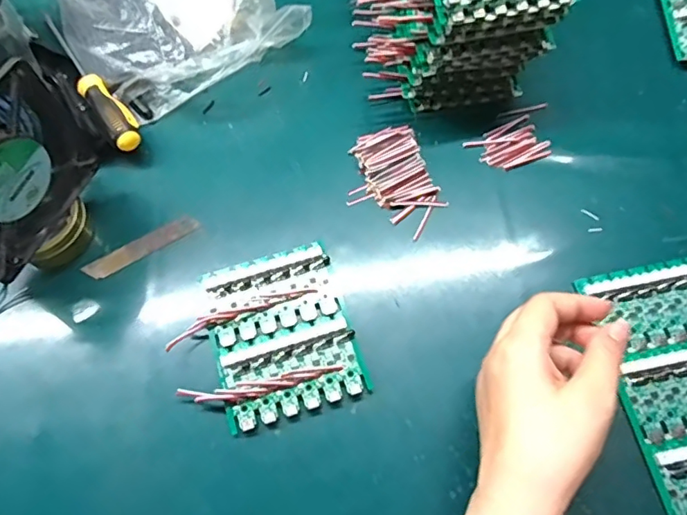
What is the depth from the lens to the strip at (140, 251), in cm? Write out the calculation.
Edge pixels: (88, 275), (195, 220)
Actual size across the line of sight ≈ 10.1 cm
Apparent size = √((195 - 88)² + (275 - 220)²) = 120 px
Focal length ≈ 520 px
Distance from the camera = focal length · actual size / apparent size = 520 · 10.1 / 120 = 43.8 cm
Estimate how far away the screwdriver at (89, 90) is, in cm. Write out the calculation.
Edge pixels: (46, 17), (137, 148)
Actual size across the line of sight ≈ 14.7 cm
Apparent size = √((137 - 46)² + (148 - 17)²) = 160 px
Distance from the camera = focal length · actual size / apparent size = 520 · 14.7 / 160 = 47.8 cm
